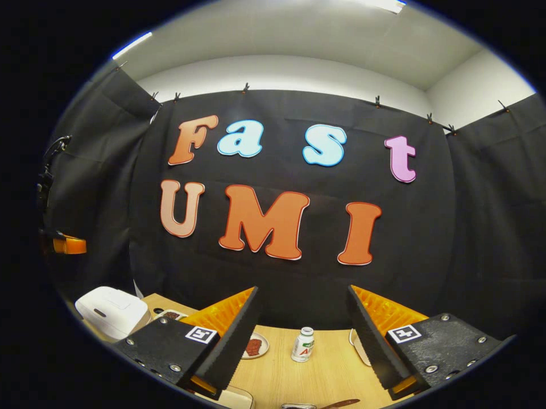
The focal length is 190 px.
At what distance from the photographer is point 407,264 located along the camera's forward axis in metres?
0.655

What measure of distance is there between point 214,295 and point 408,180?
117.7cm

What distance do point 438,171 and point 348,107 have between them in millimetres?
665

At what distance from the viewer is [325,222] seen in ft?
2.429

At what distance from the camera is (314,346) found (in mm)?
485

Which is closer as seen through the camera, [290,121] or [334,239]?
[334,239]

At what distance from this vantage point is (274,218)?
761 millimetres

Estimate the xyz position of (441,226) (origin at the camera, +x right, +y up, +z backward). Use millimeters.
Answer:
(862, -131, -641)

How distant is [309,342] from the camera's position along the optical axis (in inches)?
14.63

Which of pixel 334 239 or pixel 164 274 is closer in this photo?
pixel 334 239

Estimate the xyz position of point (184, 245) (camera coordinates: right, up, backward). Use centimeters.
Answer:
(-46.1, -23.0, -83.7)

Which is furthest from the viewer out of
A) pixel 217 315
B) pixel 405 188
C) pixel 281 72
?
pixel 281 72

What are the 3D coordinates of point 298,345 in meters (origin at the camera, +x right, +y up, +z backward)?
(0.049, -0.457, -0.371)

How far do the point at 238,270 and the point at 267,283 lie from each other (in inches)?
5.71

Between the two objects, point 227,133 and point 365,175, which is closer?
point 365,175

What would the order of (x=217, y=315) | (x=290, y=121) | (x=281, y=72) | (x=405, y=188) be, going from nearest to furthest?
1. (x=217, y=315)
2. (x=405, y=188)
3. (x=290, y=121)
4. (x=281, y=72)

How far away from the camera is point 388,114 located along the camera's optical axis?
79.4 cm

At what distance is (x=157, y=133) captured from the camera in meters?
0.967

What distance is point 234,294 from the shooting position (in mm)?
766

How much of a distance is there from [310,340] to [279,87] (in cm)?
147.9

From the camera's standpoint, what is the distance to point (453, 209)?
25.10 inches

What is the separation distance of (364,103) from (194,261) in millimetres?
1356

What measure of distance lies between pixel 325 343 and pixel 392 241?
23.56 inches
